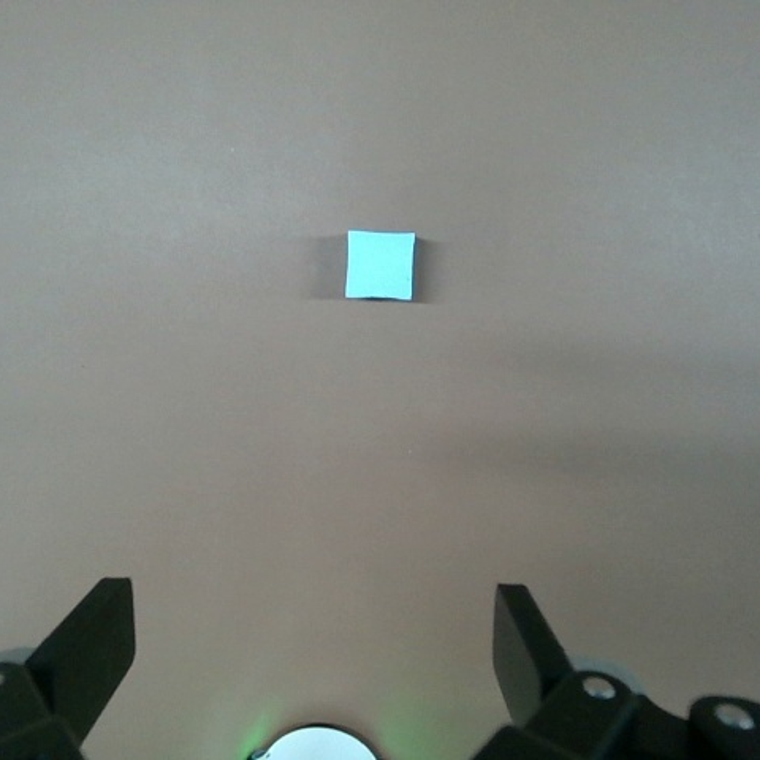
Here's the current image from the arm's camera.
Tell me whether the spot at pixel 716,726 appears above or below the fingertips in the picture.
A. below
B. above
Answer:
A.
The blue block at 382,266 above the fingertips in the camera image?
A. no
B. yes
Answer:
B.
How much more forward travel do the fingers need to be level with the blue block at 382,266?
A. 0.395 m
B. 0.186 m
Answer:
A.
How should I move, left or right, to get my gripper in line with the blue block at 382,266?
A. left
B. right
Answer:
B.
